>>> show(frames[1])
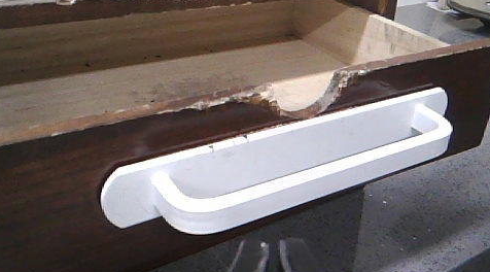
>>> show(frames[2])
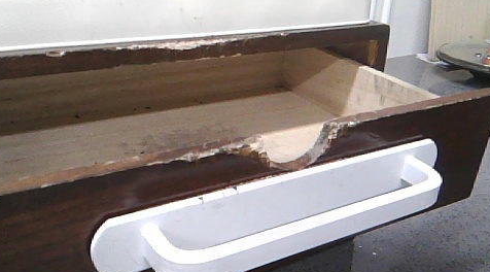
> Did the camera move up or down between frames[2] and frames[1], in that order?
Down
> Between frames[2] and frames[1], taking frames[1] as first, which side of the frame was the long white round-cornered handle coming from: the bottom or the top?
The top
